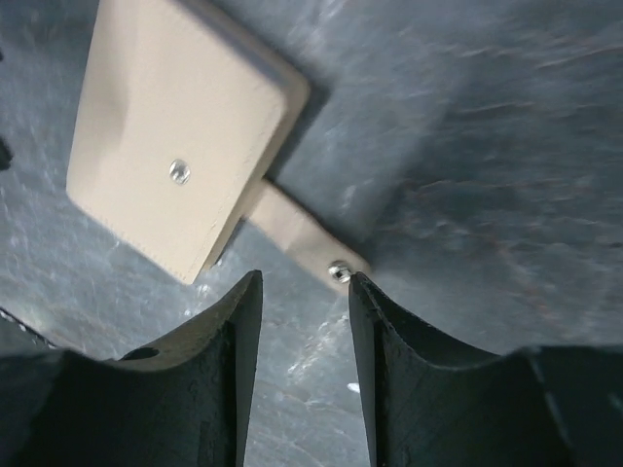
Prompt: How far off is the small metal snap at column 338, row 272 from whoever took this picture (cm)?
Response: 15.9 cm.

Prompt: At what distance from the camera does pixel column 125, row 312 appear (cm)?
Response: 23.2 cm.

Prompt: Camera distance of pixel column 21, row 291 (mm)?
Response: 264 mm.

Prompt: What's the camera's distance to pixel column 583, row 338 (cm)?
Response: 13.8 cm.

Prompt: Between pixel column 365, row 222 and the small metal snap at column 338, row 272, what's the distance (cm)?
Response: 2.6 cm.

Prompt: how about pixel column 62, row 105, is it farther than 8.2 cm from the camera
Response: Yep.

